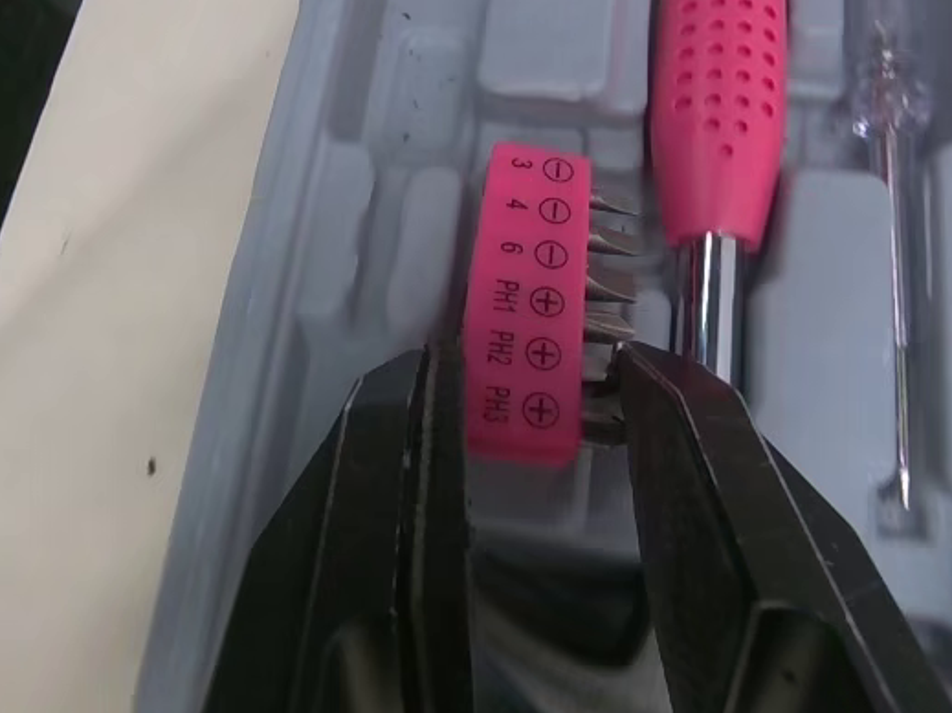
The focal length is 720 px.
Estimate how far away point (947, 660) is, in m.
0.10
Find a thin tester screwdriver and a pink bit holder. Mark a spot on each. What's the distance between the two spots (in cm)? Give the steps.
Thin tester screwdriver: at (879, 120), depth ≈ 12.1 cm
Pink bit holder: at (523, 285), depth ≈ 10.1 cm
Difference in the image plane ≈ 6.8 cm
Depth difference = 12.1 − 10.1 = 2.0 cm
Distance = √(difference in the image plane² + depth difference²) = √(6.8² + 2.0²) = 7.1 cm
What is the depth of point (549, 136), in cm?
12.4
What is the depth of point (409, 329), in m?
0.11
